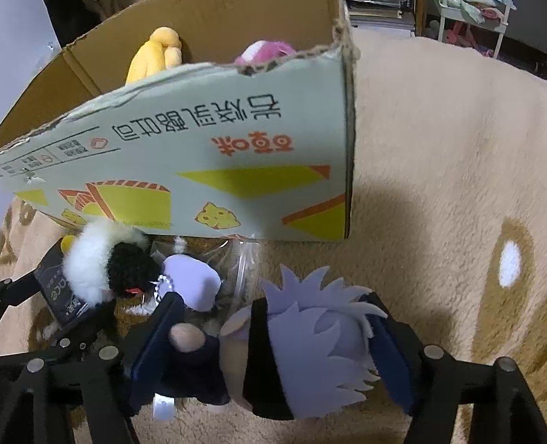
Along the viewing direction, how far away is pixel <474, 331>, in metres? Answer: 0.117 metres.
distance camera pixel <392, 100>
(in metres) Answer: 0.190 metres.
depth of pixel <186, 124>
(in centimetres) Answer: 7.5 centimetres.
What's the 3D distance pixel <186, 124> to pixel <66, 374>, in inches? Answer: 3.4 inches.
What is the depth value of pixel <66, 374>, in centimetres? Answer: 5.9 centimetres.
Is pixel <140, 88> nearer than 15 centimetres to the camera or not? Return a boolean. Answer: True
